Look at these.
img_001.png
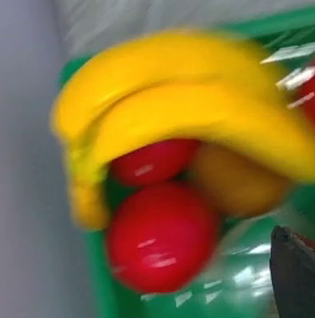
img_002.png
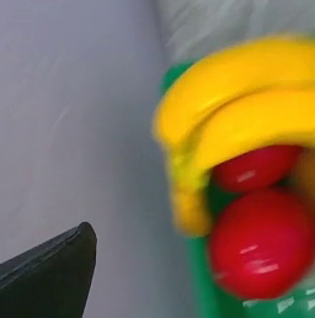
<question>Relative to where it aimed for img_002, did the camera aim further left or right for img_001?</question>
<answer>Right.</answer>
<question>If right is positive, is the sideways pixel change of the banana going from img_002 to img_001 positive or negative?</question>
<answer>Negative.</answer>
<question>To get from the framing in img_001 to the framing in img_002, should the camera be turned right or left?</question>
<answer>Left.</answer>
